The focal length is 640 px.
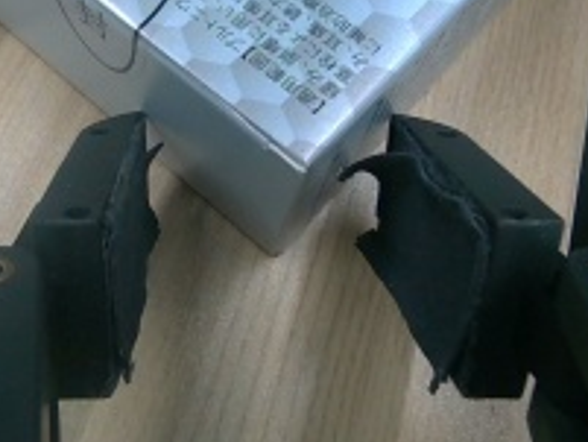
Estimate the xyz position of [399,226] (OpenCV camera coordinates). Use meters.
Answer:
(0.014, 0.001, 0.089)

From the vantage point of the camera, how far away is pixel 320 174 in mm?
81

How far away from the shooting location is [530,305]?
0.073m

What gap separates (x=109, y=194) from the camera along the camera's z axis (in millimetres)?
69

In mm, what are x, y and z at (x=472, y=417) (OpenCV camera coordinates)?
(27, 30, 105)

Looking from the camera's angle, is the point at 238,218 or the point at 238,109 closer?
the point at 238,109

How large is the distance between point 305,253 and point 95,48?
0.048 meters

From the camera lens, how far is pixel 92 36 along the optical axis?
0.083 meters

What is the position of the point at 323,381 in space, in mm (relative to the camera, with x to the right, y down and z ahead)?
(4, 25, 103)

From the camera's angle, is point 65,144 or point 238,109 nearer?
point 238,109

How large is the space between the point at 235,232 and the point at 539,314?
5.2 cm

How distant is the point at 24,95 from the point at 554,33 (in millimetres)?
105

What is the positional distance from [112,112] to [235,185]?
0.032m

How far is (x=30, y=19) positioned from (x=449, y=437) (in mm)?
92

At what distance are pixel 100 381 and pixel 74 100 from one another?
0.206 ft

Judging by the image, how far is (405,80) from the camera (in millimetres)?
85

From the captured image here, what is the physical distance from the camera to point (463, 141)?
8.7 centimetres

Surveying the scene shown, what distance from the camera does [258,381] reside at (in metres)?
0.102

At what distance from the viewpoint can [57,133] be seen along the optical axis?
0.363ft

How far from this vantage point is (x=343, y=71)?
77 mm

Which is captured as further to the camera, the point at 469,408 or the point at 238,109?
the point at 469,408
